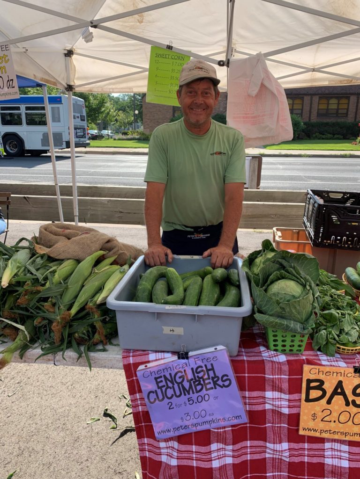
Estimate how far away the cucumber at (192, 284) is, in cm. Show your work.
Edge pixels: (183, 283), (202, 283)
True span: about 9.2 cm
Apparent span = 202 - 183 = 19 px
Focal length: about 340 px
Distance from the camera = focal length * true span / apparent span = 340 * 9.2 / 19 = 164.6 cm
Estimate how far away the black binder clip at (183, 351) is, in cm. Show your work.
Edge pixels: (183, 344), (183, 359)
True span: about 6.6 cm
Apparent span = 359 - 344 = 15 px
Distance from the camera = focal length * true span / apparent span = 340 * 6.6 / 15 = 149.6 cm
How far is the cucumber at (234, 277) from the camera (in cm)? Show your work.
Edge pixels: (232, 268), (234, 285)
True span: about 8.6 cm
Apparent span = sqrt((234 - 232)^2 + (285 - 268)^2) = 17 px
Distance from the camera = focal length * true span / apparent span = 340 * 8.6 / 17 = 172.0 cm
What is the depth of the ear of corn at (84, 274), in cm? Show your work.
Edge pixels: (100, 250), (63, 307)
True span: about 37.0 cm
Apparent span = sqrt((100 - 63)^2 + (307 - 250)^2) = 68 px
Distance from the camera = focal length * true span / apparent span = 340 * 37.0 / 68 = 185.0 cm
